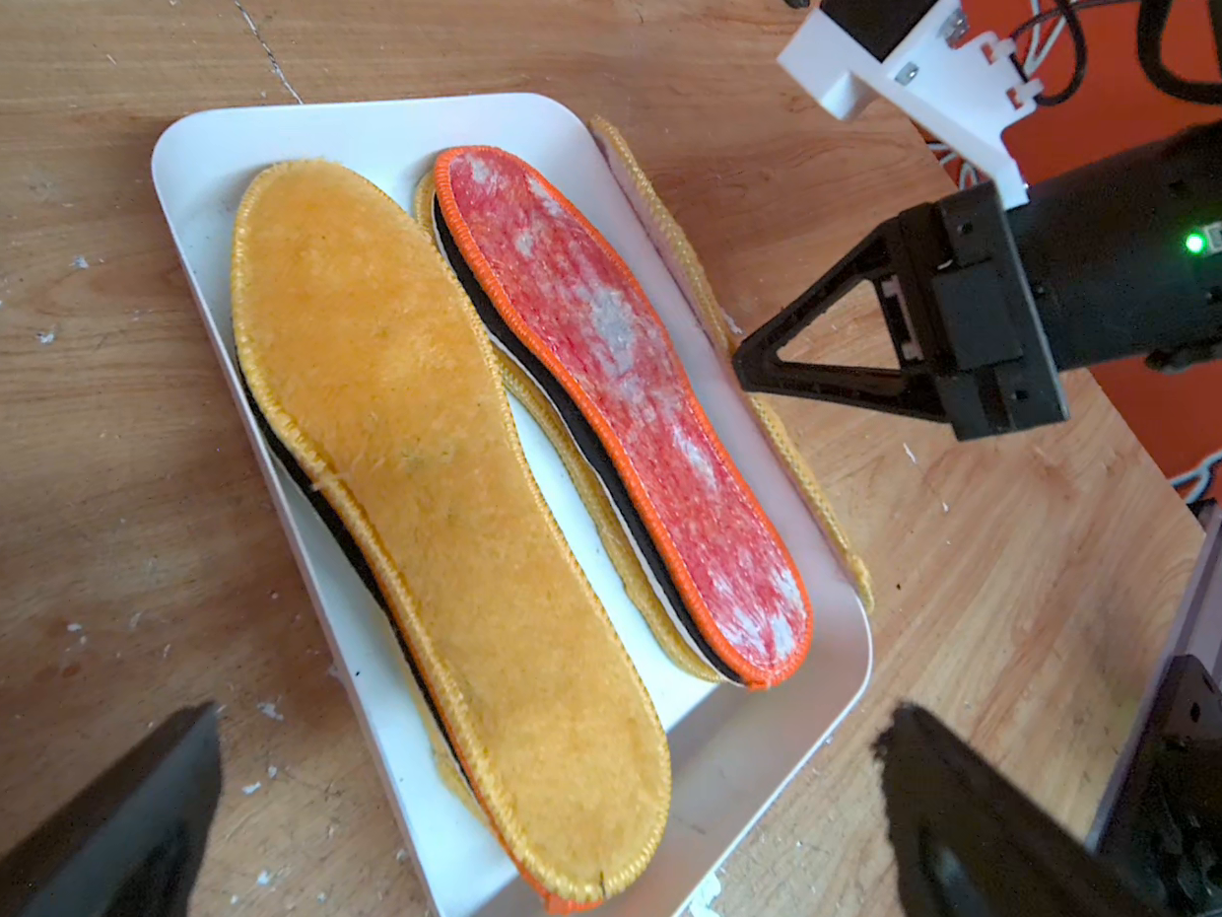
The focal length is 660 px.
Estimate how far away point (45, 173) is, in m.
0.228
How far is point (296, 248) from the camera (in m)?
0.222
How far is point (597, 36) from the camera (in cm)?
42.6
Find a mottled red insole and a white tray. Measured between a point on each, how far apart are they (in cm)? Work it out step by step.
Mottled red insole: pixel (567, 296), depth ≈ 27.7 cm
White tray: pixel (744, 740), depth ≈ 24.0 cm
Difference across the image ≈ 16.6 cm
Depth difference = 27.7 - 24.0 = 3.7 cm
Total distance = √(difference across the image² + depth difference²) = √(16.6² + 3.7²) = 17.0 cm
